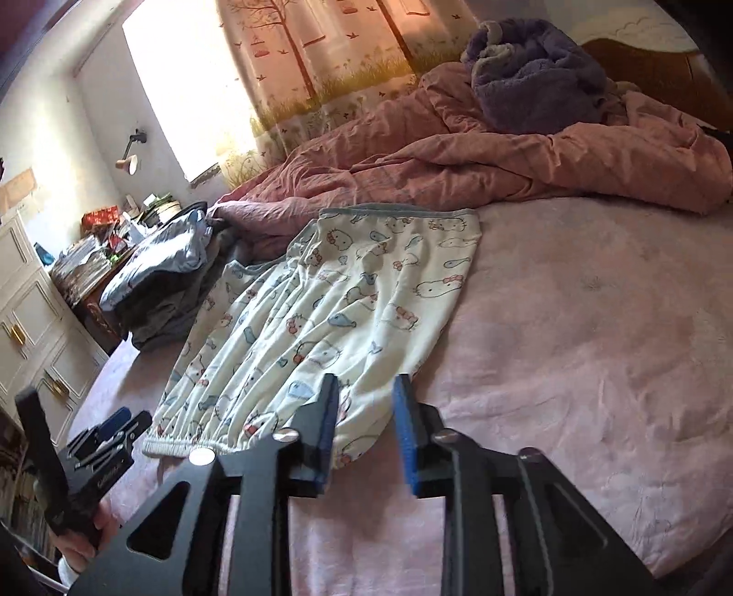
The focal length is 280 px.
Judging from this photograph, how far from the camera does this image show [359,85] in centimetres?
95.5

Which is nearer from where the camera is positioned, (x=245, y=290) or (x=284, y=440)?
(x=284, y=440)

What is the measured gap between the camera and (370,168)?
52.4cm

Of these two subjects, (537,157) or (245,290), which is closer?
(537,157)

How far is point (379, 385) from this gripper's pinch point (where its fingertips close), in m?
0.08

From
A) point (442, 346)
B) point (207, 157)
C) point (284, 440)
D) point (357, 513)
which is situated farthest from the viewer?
point (207, 157)

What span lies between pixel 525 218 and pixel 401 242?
0.19m

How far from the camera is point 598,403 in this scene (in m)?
0.13

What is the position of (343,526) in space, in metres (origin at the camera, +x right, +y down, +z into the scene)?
(-0.015, 0.136, 0.138)

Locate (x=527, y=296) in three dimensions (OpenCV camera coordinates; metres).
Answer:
(0.149, -0.012, 0.232)

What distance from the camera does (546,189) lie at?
1.167 ft

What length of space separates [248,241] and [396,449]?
1.943ft

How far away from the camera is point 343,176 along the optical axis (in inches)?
19.83

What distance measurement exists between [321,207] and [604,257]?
1.487 feet

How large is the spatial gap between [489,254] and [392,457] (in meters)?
0.25

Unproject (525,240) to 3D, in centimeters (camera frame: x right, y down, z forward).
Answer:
(19.6, -8.6, 30.2)

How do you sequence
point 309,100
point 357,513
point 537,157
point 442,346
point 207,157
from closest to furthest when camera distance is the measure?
point 357,513
point 442,346
point 537,157
point 309,100
point 207,157

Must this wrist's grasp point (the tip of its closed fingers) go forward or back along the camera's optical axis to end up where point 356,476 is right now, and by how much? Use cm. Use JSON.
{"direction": "forward", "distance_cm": 3.5}

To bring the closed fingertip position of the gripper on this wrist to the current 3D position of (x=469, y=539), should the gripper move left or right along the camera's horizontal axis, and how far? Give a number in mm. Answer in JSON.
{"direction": "right", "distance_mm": 19}

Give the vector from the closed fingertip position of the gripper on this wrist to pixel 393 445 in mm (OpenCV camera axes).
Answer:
(17, 55, 45)

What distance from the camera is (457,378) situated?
0.653 ft

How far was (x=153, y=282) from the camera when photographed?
39.1cm

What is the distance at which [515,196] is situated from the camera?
385mm

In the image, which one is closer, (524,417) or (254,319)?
(524,417)

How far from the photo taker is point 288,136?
114.8 cm

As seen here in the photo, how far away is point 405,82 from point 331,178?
0.87 metres
